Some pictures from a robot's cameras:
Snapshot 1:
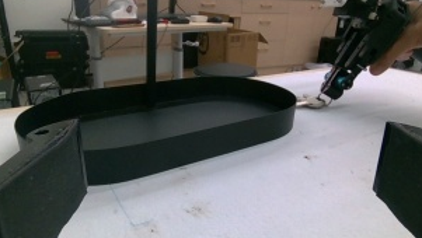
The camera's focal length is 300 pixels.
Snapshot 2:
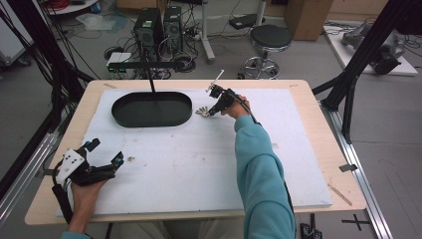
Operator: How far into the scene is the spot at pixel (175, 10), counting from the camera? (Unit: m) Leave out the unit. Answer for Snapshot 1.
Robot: 2.193
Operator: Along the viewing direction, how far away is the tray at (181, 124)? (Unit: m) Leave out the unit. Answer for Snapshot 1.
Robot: 0.338
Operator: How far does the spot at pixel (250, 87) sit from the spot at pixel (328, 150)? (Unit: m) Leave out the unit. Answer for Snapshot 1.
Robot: 0.158
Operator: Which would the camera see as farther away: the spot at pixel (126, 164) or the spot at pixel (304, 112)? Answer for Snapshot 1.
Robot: spot at pixel (304, 112)
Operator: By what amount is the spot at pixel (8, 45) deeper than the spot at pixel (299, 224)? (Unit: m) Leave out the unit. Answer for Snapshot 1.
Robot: 2.115
